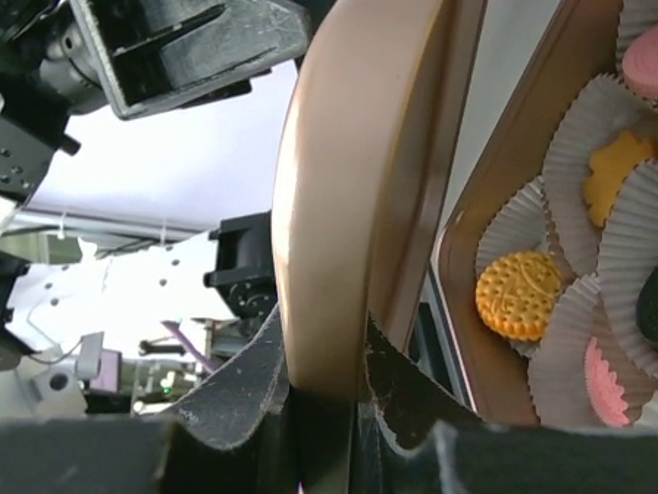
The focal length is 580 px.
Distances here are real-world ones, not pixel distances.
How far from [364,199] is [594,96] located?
0.199 metres

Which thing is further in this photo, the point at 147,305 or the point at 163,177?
the point at 163,177

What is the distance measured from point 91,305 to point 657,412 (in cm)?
42.9

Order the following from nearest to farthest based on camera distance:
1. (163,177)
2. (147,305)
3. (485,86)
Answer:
(485,86) < (147,305) < (163,177)

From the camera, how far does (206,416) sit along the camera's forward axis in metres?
0.075

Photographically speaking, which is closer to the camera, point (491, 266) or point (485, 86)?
point (491, 266)

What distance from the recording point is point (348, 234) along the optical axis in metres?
0.076

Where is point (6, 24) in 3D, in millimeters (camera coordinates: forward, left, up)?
(279, 158, 109)

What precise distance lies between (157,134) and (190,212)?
0.470ft

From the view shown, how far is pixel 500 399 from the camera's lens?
24.9 centimetres

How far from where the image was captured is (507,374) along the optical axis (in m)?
0.259

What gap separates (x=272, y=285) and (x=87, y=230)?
47.1 centimetres

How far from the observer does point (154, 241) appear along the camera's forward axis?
2.801 ft

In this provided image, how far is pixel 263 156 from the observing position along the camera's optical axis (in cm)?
79.8

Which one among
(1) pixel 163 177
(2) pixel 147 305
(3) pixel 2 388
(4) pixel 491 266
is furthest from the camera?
(1) pixel 163 177

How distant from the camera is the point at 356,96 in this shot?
7.3cm

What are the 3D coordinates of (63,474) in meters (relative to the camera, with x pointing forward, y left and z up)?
(0.032, 0.015, -0.013)

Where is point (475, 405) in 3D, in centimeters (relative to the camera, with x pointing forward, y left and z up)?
(24.1, -6.1, -6.6)

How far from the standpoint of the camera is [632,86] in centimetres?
20.0

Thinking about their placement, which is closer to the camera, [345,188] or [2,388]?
[345,188]

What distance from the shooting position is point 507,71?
1.183 feet

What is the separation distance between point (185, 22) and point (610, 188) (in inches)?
7.02
